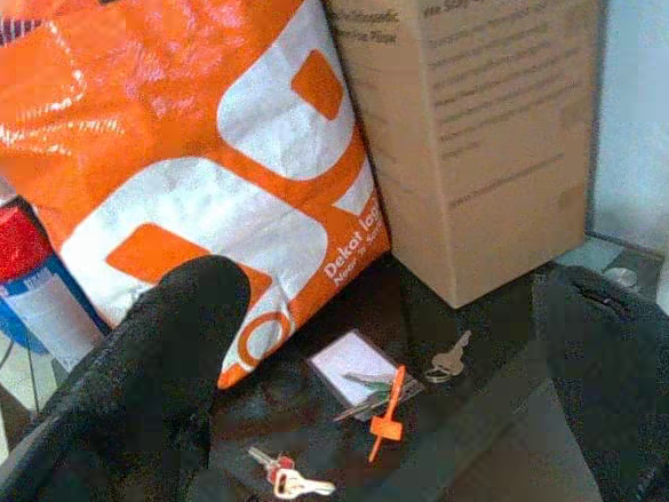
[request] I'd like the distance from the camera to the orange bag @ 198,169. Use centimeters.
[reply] 37.2
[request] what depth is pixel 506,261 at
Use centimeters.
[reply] 46.6
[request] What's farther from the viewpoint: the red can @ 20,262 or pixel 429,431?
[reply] red can @ 20,262
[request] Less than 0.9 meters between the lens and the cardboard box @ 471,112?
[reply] Yes.
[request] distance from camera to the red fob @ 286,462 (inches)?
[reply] 15.1
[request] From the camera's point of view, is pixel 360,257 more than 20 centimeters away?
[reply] Yes.
